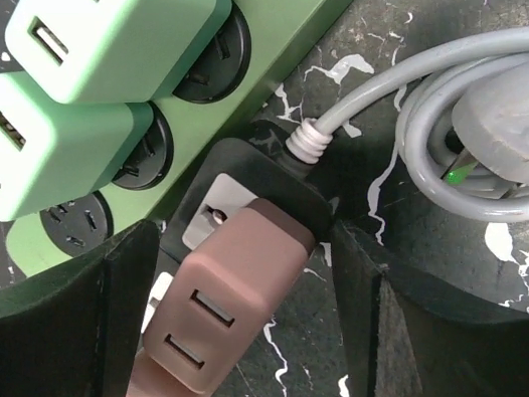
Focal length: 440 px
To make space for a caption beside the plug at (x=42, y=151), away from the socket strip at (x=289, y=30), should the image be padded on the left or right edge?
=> left
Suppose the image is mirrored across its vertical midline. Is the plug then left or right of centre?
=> right
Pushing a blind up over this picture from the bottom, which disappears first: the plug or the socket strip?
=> the plug
